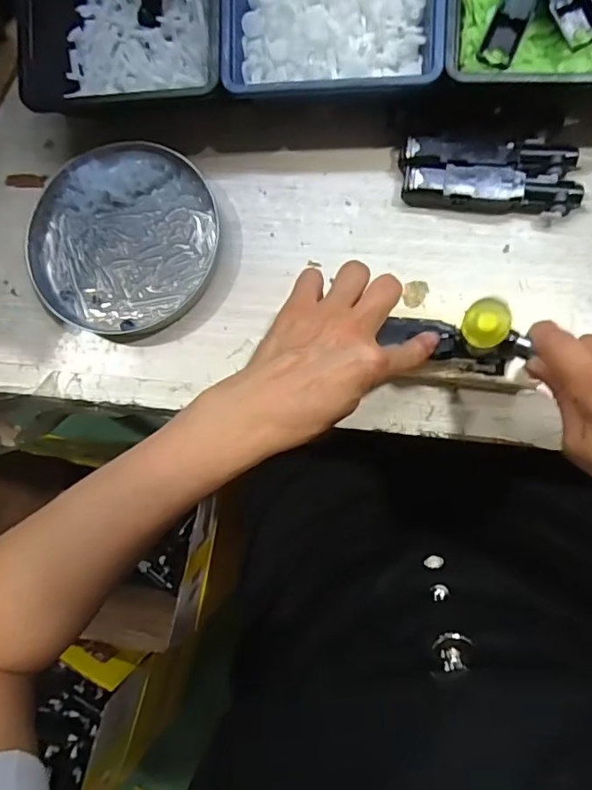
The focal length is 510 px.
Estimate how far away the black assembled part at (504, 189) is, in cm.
35.7
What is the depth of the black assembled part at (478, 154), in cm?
36.1
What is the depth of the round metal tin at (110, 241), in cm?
38.6
